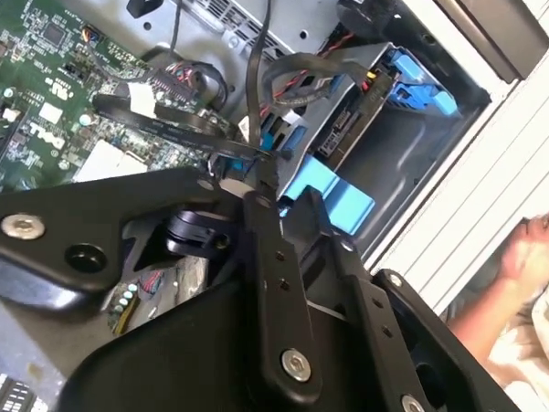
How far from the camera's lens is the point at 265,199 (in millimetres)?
118

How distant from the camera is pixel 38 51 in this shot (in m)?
0.26

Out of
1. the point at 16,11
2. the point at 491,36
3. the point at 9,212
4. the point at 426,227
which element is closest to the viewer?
the point at 9,212

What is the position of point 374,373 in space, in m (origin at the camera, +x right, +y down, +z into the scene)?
(0.020, 0.034, 0.073)

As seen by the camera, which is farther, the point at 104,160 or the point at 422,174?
the point at 104,160

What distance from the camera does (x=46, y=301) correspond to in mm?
62

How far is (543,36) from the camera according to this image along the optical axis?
196mm

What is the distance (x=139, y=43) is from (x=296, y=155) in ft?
0.57

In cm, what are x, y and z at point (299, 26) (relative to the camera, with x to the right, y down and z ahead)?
(1.6, -11.4, 22.9)

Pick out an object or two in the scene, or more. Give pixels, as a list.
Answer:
- black wire (253, 81)

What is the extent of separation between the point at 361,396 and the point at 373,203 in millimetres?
157

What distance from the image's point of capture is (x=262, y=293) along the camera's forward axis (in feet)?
0.25

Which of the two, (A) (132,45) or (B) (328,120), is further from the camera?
(A) (132,45)

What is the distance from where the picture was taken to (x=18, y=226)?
6.4cm

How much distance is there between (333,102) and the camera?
21.0cm

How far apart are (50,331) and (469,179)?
0.46 meters

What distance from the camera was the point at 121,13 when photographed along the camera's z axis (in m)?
0.28

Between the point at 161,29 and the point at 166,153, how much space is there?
0.327 feet
